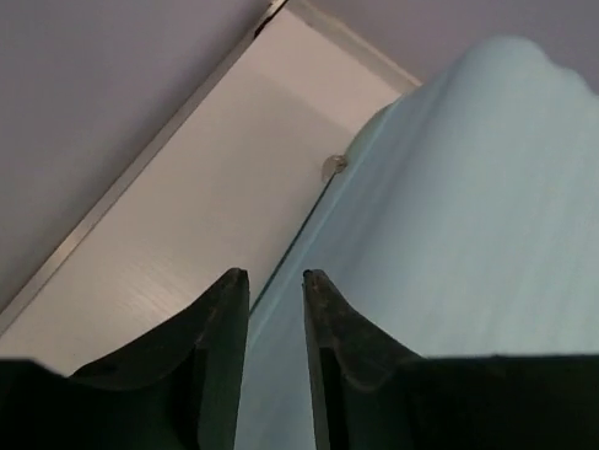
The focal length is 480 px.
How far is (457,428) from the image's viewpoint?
0.031 meters

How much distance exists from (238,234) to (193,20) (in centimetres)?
19.8

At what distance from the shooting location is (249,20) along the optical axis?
528 millimetres

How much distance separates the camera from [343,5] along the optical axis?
0.512 m

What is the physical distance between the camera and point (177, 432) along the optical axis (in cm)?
6.6

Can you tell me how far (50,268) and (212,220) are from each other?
0.148 m

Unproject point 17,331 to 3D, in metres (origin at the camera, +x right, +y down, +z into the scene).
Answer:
(-0.237, 0.089, 0.397)

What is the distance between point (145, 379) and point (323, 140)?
0.463m

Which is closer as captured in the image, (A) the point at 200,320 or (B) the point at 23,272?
(A) the point at 200,320

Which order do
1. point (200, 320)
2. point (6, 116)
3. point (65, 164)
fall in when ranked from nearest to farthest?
1. point (200, 320)
2. point (6, 116)
3. point (65, 164)

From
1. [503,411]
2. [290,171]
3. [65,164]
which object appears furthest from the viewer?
[290,171]

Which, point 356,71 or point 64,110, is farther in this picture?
point 356,71

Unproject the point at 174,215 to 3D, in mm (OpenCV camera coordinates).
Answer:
(-118, -9, 451)

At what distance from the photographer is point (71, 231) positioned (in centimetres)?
42.9

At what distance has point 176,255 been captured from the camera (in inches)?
17.40

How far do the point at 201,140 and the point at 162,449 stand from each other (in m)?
0.439

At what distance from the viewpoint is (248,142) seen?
1.604 feet

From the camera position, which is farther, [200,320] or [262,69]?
[262,69]

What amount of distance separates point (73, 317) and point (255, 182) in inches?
8.14

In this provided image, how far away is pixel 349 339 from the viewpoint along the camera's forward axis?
0.288 ft

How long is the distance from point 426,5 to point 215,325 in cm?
44.7

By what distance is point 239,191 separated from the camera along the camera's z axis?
473 millimetres

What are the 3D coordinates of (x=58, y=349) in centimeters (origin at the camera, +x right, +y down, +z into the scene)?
(-20.3, 10.5, 39.9)
